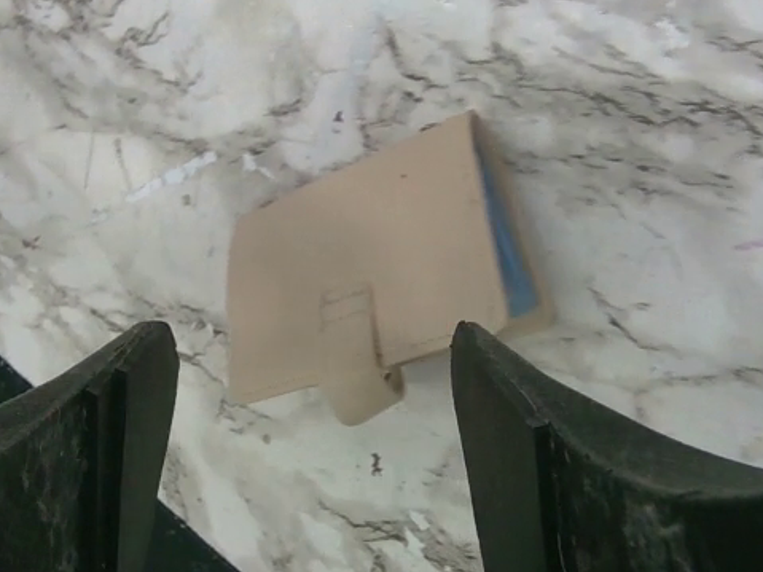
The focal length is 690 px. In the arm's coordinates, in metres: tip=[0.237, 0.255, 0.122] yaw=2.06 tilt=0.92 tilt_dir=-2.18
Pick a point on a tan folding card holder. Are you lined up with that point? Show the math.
Tan folding card holder: at (384, 254)
Where the gripper would land if lowered straight down: (429, 297)
Gap right in the picture ≈ -0.019 m
Gap up in the picture ≈ 0.011 m
Picture right, in the arm's axes = (cos(yaw), sin(yaw)) = (cos(2.06), sin(2.06)) = (-0.470, 0.883)
Picture up, in the arm's axes = (-sin(yaw), cos(yaw)) = (-0.883, -0.470)
Move = gap right × picture right + gap up × picture up = -0.019 × (-0.470, 0.883) + 0.011 × (-0.883, -0.470) = (-0.001, -0.022) m
Goal = tip + move = (0.237, 0.255) + (-0.001, -0.022) = (0.236, 0.233) m
Distance to move = √((-0.001)² + (-0.022)²) = 0.022 m
Lined up (within 0.02 m)? 0.022 ≥ 0.02, so no
